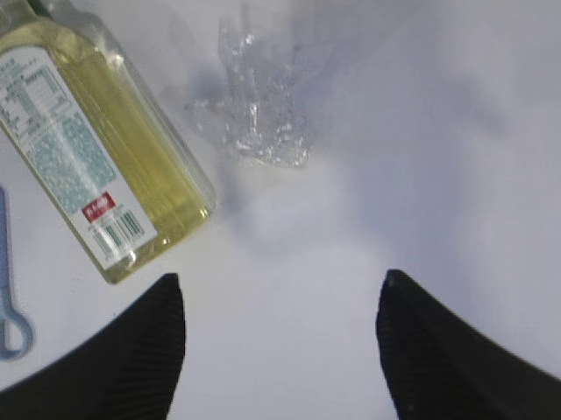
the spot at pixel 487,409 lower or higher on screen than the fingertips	lower
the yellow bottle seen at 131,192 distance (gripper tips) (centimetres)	12.9
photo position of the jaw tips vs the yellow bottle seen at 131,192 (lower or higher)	lower
